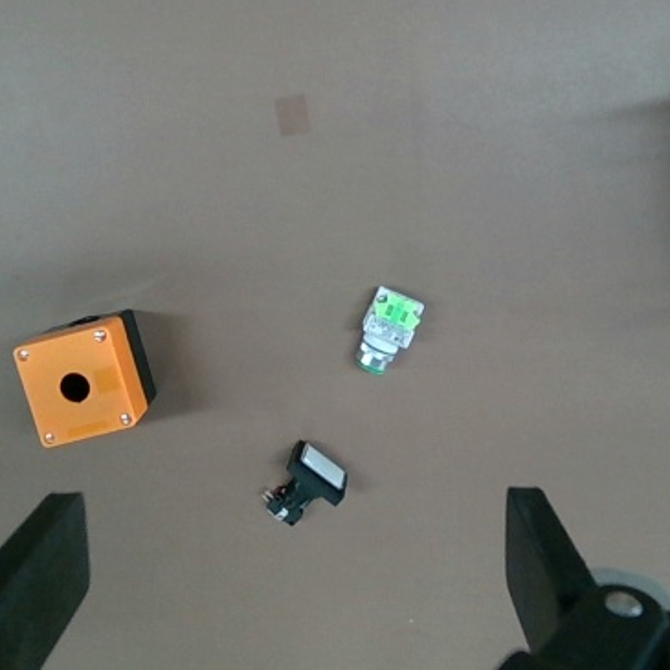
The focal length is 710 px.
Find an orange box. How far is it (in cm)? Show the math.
Pixel: (85, 371)
Endpoints: (26, 395), (146, 362)
Size in the image = √((146 − 26)² + (395 − 362)²) = 124 px
Physical size ≈ 8.7 cm
Depth = focal length × physical size ÷ size in the image = 710 × 8.7 ÷ 124 = 49.8 cm
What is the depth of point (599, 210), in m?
0.56
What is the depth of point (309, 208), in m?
0.56
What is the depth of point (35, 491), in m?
0.58
